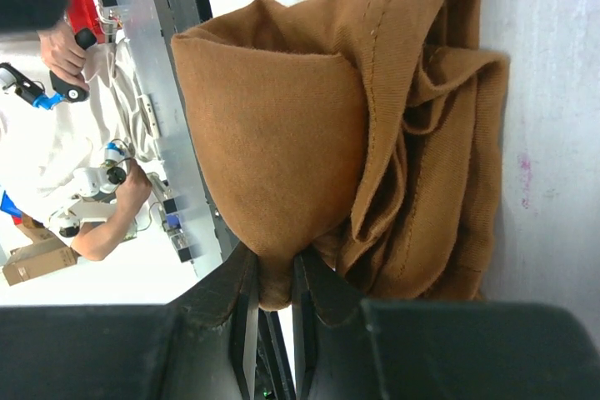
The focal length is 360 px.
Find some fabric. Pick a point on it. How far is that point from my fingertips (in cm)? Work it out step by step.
Where the fingertips would meet: at (274, 244), depth ≈ 14.9 cm
Fabric: at (345, 91), depth ≈ 9.0 cm
Ahead = object depth - fingertip depth = 9.0 - 14.9 = -5.9 cm
Right of the fingertips ≈ 1.9 cm
Down from the fingertips ≈ -4.5 cm
Distance = √(ahead² + right² + down²) = √((-5.9)² + 1.9² + (-4.5)²) = 7.7 cm
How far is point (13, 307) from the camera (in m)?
0.034
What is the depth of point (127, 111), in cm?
101.2
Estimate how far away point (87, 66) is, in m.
0.967
